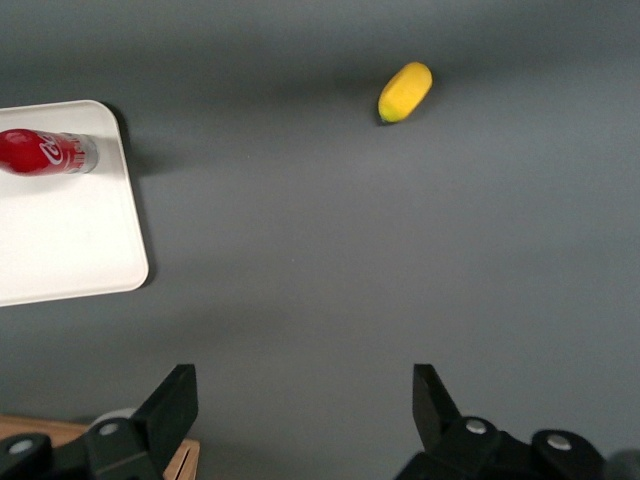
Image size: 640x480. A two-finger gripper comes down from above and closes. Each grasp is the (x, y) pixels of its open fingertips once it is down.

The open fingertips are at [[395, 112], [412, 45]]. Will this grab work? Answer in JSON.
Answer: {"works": false, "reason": "finger_hits_object"}

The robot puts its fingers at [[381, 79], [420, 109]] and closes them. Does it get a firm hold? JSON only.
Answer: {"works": true}

